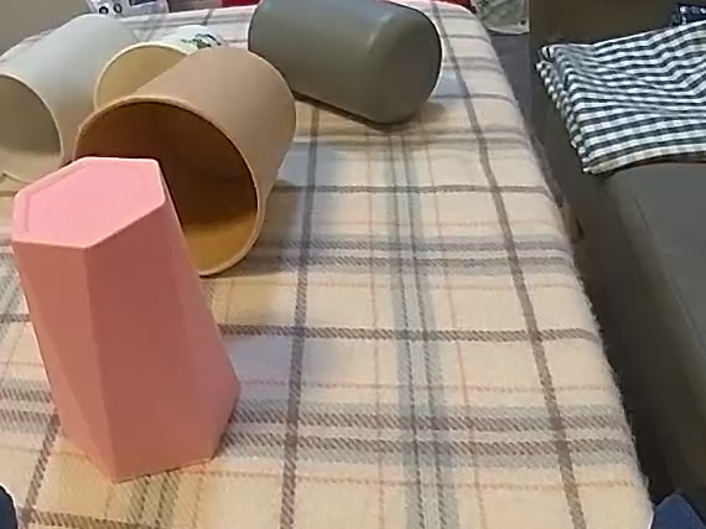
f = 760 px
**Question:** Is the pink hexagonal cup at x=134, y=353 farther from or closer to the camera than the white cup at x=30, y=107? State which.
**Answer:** closer

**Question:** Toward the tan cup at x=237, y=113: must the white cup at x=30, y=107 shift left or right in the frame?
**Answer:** right

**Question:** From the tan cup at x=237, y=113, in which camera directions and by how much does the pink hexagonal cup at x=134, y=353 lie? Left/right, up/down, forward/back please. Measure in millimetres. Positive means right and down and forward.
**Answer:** -20, +90, -86

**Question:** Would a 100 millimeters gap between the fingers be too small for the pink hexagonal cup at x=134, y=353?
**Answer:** No

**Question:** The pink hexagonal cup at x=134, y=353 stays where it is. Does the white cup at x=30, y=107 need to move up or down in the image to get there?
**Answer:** down

